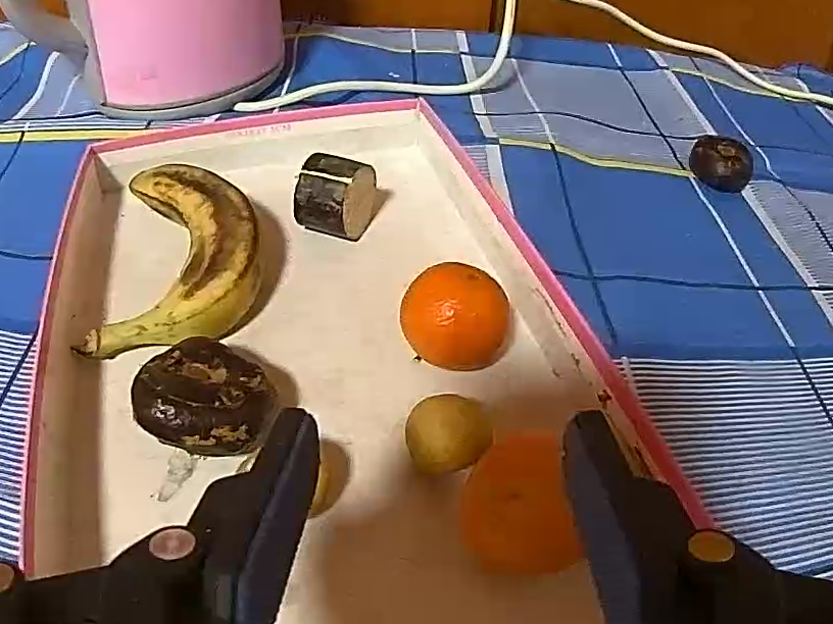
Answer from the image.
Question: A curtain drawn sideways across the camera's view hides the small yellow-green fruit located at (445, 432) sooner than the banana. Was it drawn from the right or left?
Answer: right

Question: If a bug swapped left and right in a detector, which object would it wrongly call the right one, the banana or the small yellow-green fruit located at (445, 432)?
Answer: the banana

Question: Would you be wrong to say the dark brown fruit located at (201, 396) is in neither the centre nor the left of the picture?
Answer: yes

